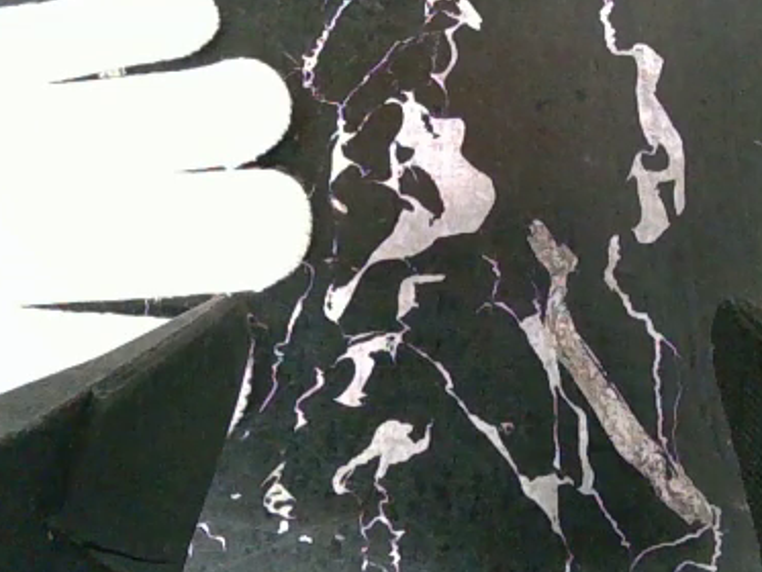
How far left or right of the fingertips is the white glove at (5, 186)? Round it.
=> Approximately 0.11 meters to the left.
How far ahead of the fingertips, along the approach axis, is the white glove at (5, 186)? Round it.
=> Looks like 0.04 meters.
